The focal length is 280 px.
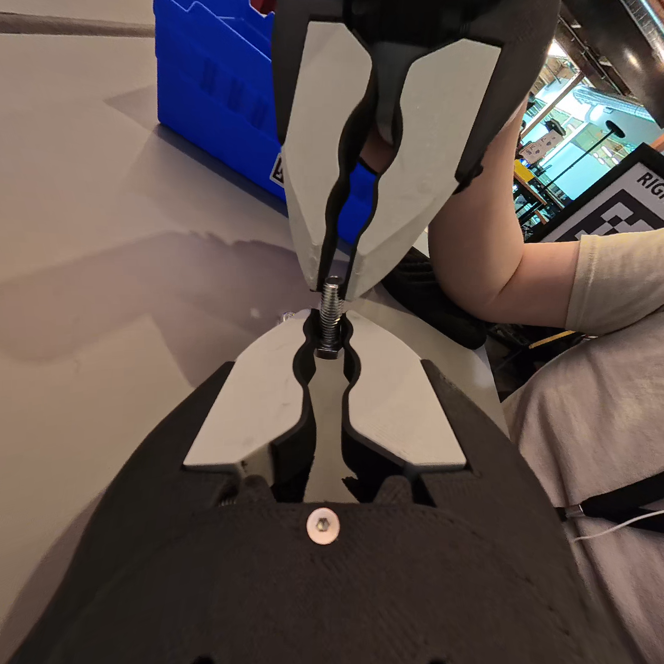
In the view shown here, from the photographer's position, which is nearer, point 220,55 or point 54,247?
point 54,247

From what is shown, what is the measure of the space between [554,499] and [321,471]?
262 millimetres

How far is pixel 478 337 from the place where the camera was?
36.3cm

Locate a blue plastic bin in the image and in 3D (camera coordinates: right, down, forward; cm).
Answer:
(215, 108), at (-10.6, -20.4, 25.4)

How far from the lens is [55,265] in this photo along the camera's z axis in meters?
0.15

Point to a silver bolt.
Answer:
(329, 320)

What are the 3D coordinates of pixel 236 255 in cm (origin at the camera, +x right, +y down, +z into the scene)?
(-8.0, -6.4, 23.3)

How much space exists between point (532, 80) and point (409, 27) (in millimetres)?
47

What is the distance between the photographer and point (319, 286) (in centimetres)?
11.3

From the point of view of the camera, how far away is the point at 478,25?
0.289 ft

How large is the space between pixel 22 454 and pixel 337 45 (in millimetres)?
193

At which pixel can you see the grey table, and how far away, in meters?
(90, 251), 0.168 meters

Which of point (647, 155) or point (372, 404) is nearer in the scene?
point (372, 404)

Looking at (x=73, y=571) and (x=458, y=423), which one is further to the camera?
(x=458, y=423)

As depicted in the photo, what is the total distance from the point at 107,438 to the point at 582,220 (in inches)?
36.95

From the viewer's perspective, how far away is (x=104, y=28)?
315mm

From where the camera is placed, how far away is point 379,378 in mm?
88

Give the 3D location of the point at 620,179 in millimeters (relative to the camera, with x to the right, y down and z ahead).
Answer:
(629, -332, 607)

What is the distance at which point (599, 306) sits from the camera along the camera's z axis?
0.30m

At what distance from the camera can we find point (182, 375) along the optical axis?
0.16 meters
